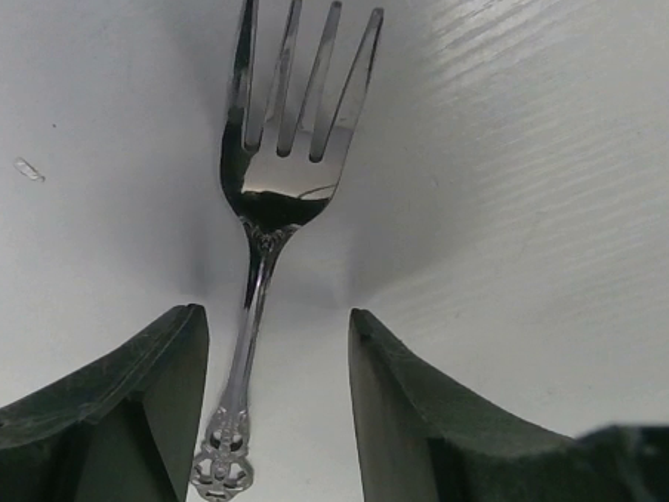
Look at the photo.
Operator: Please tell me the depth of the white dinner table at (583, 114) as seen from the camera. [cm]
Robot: 12.1 centimeters
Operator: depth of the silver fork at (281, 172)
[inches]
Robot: 4.9 inches
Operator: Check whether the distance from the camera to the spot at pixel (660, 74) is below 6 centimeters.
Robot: no
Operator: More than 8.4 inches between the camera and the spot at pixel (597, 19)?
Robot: no
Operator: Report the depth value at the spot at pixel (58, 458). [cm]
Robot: 6.2 centimeters
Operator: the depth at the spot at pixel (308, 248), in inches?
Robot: 5.7 inches
